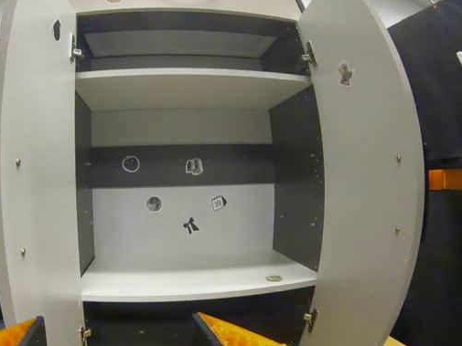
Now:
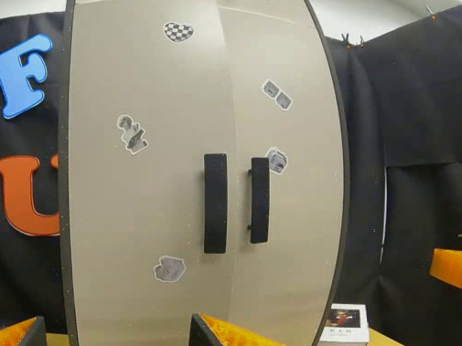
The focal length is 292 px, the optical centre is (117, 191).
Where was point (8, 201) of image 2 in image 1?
hidden
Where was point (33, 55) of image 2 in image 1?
hidden
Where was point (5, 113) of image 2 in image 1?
hidden
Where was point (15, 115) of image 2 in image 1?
hidden
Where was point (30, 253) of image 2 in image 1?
hidden
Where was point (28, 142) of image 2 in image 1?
hidden
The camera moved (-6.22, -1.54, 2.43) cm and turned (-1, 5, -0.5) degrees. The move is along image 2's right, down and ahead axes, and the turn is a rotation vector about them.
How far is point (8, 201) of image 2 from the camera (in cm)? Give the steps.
Same point in image 1: hidden, so can't triangulate
Depth by eye: about 105.8 cm
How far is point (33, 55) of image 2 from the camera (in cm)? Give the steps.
Same point in image 1: hidden, so can't triangulate
Depth by eye: about 101.8 cm
